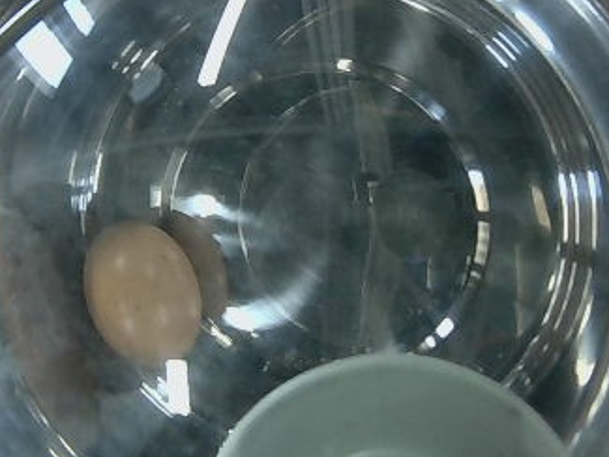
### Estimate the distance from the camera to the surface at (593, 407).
About 27.8 cm

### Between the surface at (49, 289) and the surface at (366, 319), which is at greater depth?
The surface at (366, 319)

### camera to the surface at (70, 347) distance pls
About 25.5 cm

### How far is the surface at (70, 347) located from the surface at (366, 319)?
About 10.7 cm

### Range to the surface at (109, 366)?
About 27.2 cm

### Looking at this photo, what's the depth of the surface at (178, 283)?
About 28.8 cm

